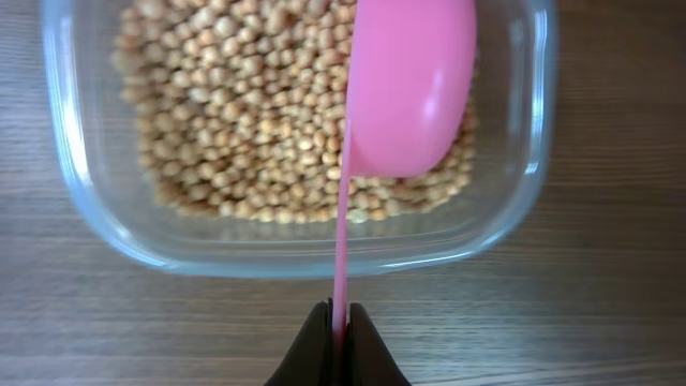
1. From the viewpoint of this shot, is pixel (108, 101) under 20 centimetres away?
yep
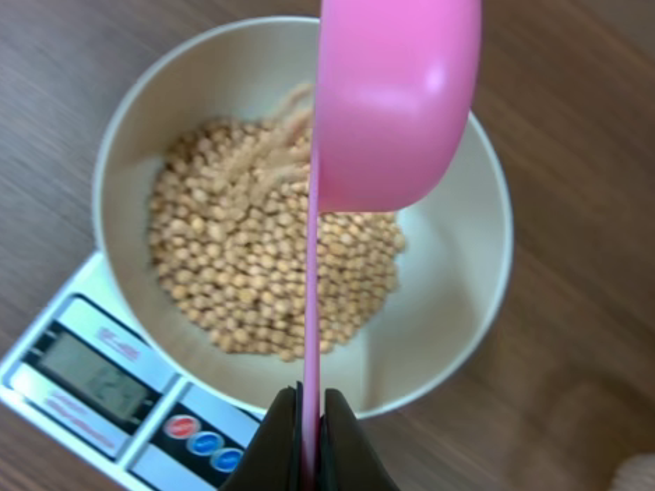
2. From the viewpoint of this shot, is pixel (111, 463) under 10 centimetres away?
nope
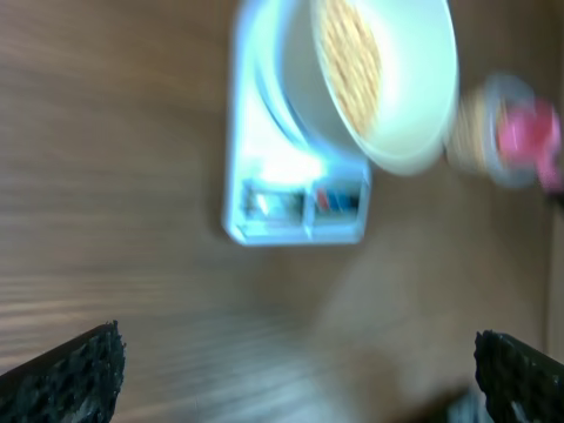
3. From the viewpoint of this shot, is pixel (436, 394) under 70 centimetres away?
yep
